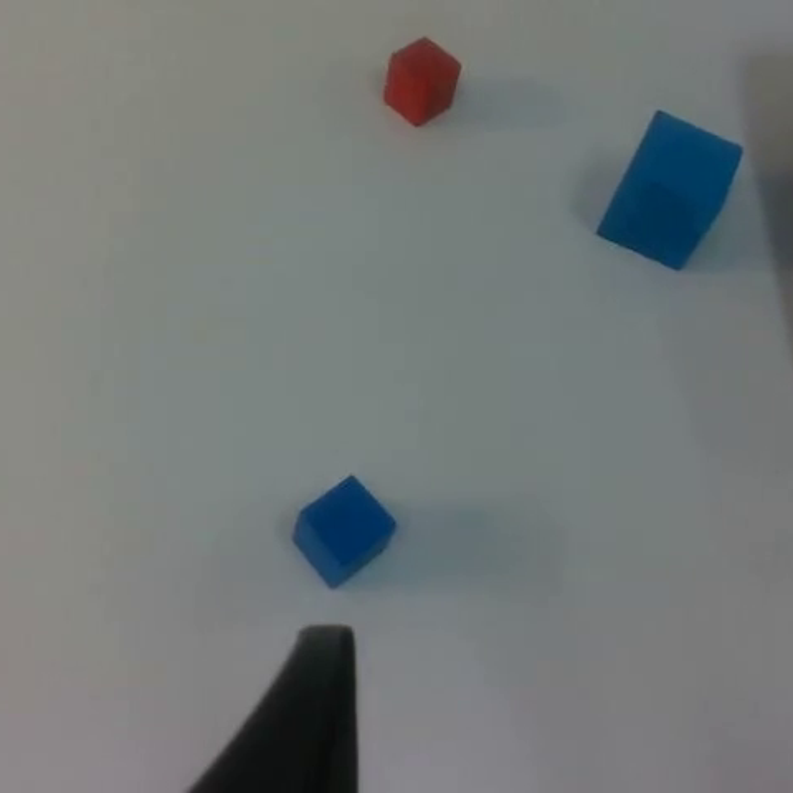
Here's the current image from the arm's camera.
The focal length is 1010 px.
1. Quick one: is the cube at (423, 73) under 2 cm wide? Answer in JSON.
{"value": false}
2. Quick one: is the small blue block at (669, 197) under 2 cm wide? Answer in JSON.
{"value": false}
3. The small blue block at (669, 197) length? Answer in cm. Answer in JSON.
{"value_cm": 6.7}
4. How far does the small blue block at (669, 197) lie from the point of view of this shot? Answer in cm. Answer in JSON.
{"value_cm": 49.9}
